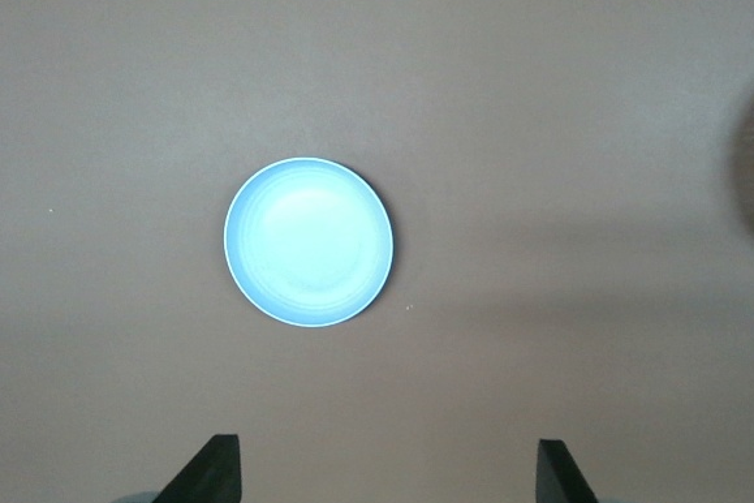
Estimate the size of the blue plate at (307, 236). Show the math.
Actual span ≈ 19.9 cm
Edge pixels: (308, 158), (308, 326)
Span in the image = 326 − 158 = 168 px
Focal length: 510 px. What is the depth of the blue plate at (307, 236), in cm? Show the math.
Distance from the camera = focal length × actual span ÷ span in the image = 510 × 19.9 ÷ 168 = 60.4 cm
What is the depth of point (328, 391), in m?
0.650
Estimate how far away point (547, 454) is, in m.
0.139
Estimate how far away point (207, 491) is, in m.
0.129
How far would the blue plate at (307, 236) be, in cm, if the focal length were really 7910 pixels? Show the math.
Distance from the camera = focal length × actual span ÷ span in the image = 7910 × 19.9 ÷ 168 = 937.0 cm
